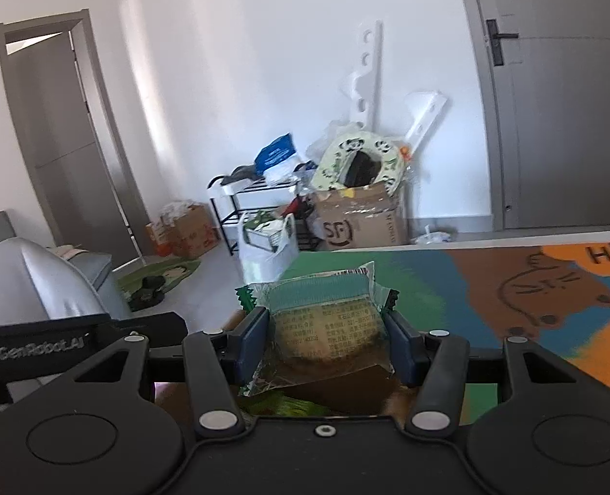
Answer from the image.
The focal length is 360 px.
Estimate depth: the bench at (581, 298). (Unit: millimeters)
297 mm
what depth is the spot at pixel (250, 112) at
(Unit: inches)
79.7 in
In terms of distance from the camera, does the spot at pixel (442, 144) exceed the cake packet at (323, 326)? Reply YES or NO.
YES
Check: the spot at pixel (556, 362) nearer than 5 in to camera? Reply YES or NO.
YES
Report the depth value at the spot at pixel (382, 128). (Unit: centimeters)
173.2 cm
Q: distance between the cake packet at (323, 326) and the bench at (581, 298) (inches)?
13.0 in
